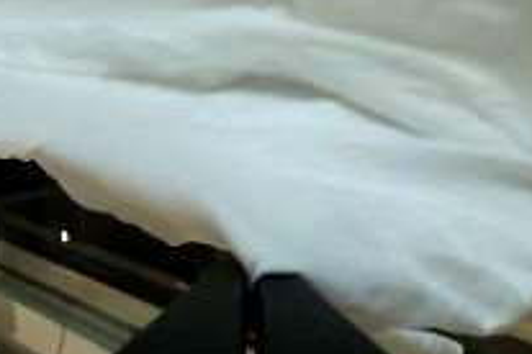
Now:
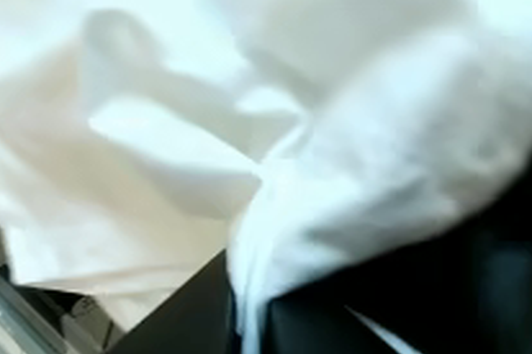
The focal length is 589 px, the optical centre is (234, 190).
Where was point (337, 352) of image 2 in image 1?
on the gripper
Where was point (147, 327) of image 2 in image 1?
on the gripper
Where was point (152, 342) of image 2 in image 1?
on the gripper
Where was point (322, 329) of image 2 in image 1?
on the gripper
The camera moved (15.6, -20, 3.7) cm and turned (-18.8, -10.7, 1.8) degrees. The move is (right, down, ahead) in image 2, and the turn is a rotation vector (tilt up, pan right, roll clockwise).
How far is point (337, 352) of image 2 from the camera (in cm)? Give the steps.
Same point in image 1: it moves with the camera, so can't triangulate
Depth by eye ≈ 10.5 cm
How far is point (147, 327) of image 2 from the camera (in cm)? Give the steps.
Same point in image 1: it moves with the camera, so can't triangulate
Depth by eye ≈ 11.5 cm
